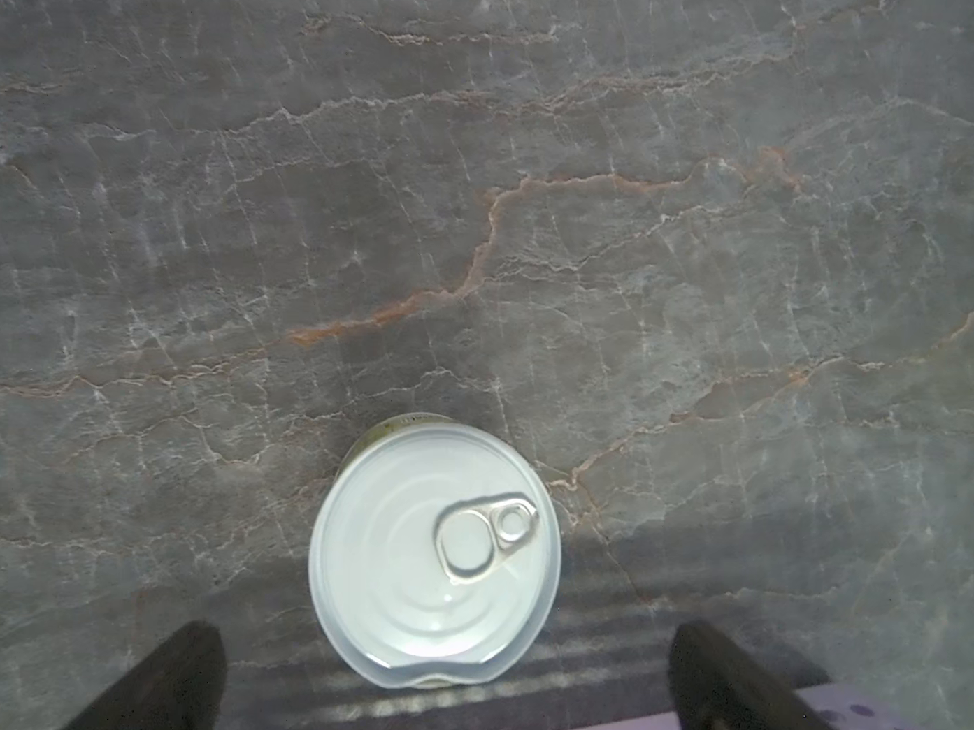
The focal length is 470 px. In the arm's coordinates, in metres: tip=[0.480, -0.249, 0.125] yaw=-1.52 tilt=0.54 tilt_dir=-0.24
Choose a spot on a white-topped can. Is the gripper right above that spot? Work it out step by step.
White-topped can: pixel (435, 534)
Where the gripper would land: (413, 568)
Error right in the image ~ 0.006 m
Error up in the image ~ 0.009 m
Image right, in the arm's axes = (cos(yaw), sin(yaw)) = (cos(-1.52), sin(-1.52)) = (0.051, -0.999)
Image up, in the arm's axes = (-sin(yaw), cos(yaw)) = (0.999, 0.051)
Move = error right * image right + error up * image up = 0.006 * (0.051, -0.999) + 0.009 * (0.999, 0.051) = (0.009, -0.006) m
New position = tip + move = (0.480, -0.249) + (0.009, -0.006) = (0.489, -0.255) m
Length of the move = sqrt(0.009**2 + (-0.006)**2) = 0.011 m
Lined up (within 0.02 m)? 0.011 < 0.02, so yes
